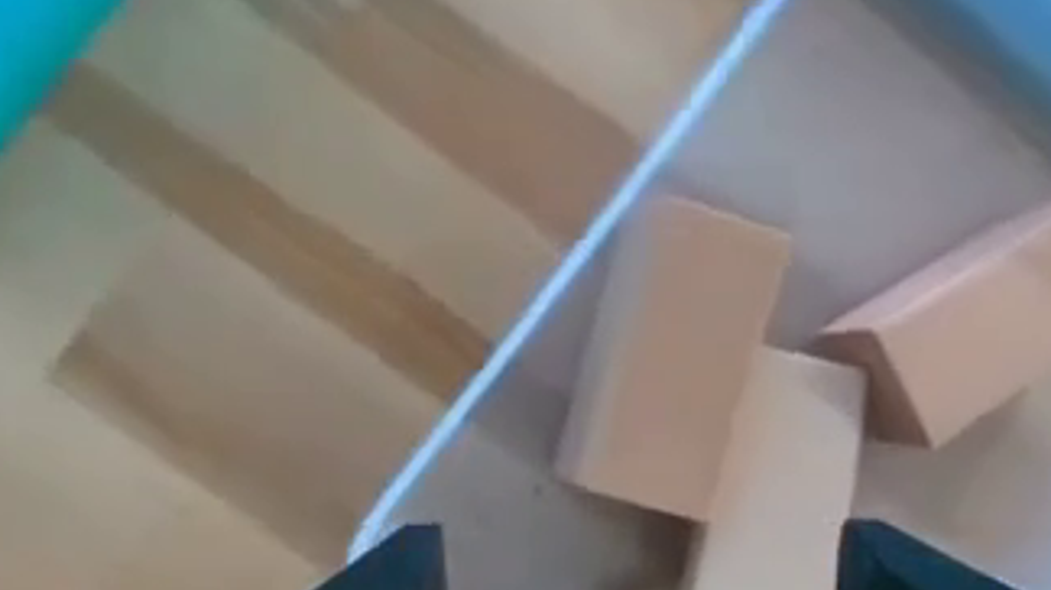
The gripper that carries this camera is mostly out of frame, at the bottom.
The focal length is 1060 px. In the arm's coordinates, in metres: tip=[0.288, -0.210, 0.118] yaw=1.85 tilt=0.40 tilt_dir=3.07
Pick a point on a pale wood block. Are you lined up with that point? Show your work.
Pale wood block: at (699, 267)
Spot straight below the gripper: (518, 482)
Offset right in the image ≈ 0.033 m
Offset up in the image ≈ 0.045 m
Image right, in the arm's axes = (cos(yaw), sin(yaw)) = (cos(1.85), sin(1.85)) = (-0.276, 0.961)
Image up, in the arm's axes = (-sin(yaw), cos(yaw)) = (-0.961, -0.276)
Move = offset right * image right + offset up * image up = 0.033 * (-0.276, 0.961) + 0.045 * (-0.961, -0.276) = (-0.052, 0.019) m
Target = tip + move = (0.288, -0.210) + (-0.052, 0.019) = (0.236, -0.191) m
Length of the move = sqrt((-0.052)^2 + 0.019^2) = 0.055 m
Lined up (within 0.02 m)? 0.055 >= 0.02, so no
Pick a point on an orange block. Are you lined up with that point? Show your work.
Orange block: at (763, 565)
Spot straight below the gripper: (518, 482)
Offset right in the image ≈ 0.047 m
Offset up in the image ≈ -0.015 m
Image right, in the arm's axes = (cos(yaw), sin(yaw)) = (cos(1.85), sin(1.85)) = (-0.276, 0.961)
Image up, in the arm's axes = (-sin(yaw), cos(yaw)) = (-0.961, -0.276)
Move = offset right * image right + offset up * image up = 0.047 * (-0.276, 0.961) + (-0.015) * (-0.961, -0.276) = (0.001, 0.049) m
Target = tip + move = (0.288, -0.210) + (0.001, 0.049) = (0.289, -0.161) m
Length of the move = sqrt(0.001^2 + 0.049^2) = 0.049 m
Lined up (within 0.02 m)? 0.049 >= 0.02, so no
